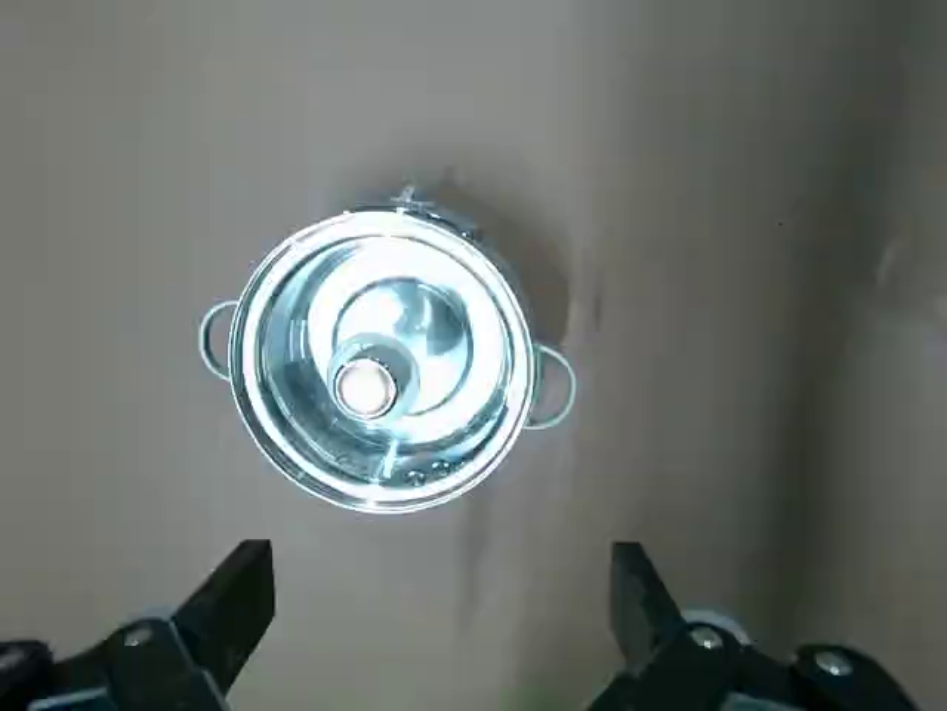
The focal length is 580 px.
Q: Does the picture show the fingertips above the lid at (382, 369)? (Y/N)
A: N
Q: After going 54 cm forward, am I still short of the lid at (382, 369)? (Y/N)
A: N
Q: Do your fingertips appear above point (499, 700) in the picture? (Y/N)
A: Y
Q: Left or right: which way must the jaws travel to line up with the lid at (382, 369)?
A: left
